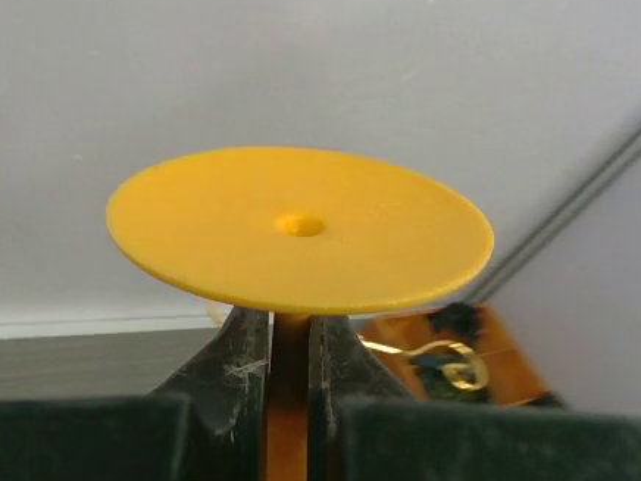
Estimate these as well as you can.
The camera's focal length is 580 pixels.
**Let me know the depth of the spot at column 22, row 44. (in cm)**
Approximately 39.8cm.

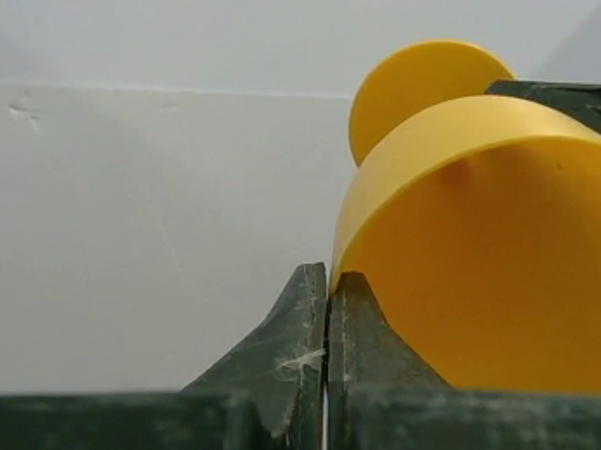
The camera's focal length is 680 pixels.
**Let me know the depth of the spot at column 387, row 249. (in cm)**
Approximately 18.7cm.

